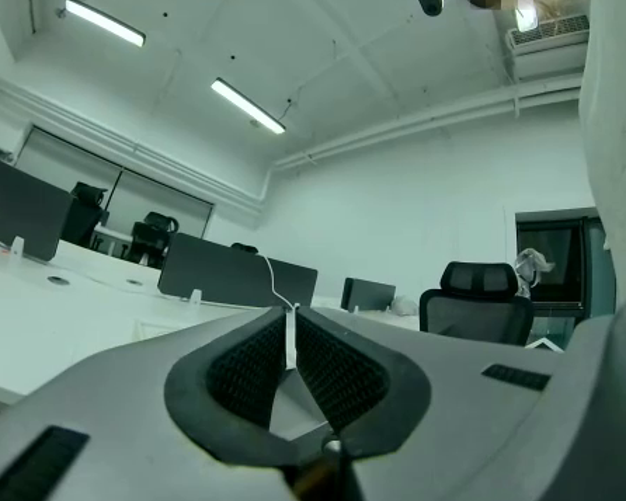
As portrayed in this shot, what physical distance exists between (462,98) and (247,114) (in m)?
3.16

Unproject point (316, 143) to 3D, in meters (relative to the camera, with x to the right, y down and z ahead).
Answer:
(0.093, -1.896, 3.466)

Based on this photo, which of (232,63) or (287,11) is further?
(232,63)

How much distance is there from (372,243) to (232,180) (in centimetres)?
265.9

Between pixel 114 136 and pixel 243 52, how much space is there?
2.28 metres

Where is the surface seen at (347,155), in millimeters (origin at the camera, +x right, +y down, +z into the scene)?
(585, -1521, 3181)

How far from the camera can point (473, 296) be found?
0.90 m

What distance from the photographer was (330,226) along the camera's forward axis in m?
3.10

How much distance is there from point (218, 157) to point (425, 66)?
3.48 metres

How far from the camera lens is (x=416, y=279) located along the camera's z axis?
7.342 feet

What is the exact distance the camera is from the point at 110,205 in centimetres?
253.4

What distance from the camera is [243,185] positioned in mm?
3695

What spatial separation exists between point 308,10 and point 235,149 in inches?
105.92

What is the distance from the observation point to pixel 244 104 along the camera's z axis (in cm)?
221.0

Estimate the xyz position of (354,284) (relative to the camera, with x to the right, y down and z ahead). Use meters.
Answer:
(0.295, 0.244, 1.540)

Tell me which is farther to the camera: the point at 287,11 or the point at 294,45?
the point at 294,45

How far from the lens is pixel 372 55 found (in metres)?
1.79

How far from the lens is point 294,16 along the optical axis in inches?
55.80

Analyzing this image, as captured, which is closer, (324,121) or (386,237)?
(386,237)

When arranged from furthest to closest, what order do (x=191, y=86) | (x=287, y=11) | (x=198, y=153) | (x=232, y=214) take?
(x=232, y=214), (x=198, y=153), (x=191, y=86), (x=287, y=11)

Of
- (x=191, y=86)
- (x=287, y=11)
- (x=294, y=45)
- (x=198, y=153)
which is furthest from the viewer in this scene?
(x=198, y=153)

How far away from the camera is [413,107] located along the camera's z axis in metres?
2.32

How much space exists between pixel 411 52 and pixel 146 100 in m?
3.93
